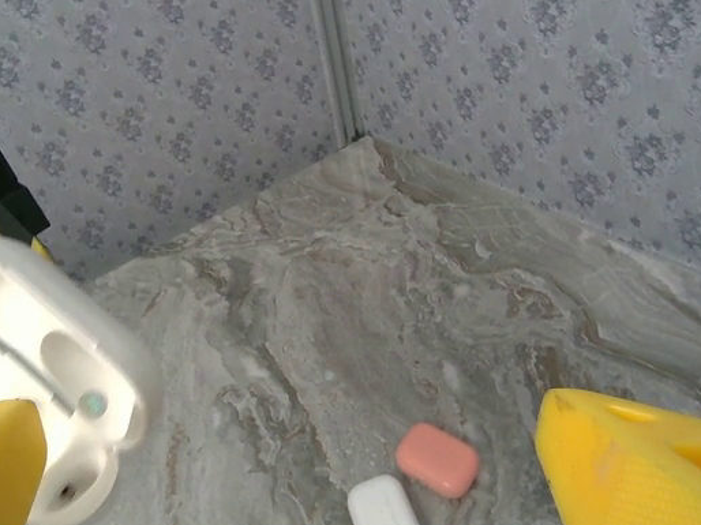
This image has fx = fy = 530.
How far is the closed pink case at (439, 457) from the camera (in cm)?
40.9
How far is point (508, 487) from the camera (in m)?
0.40
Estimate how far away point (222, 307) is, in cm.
63.6
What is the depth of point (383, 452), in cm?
44.3
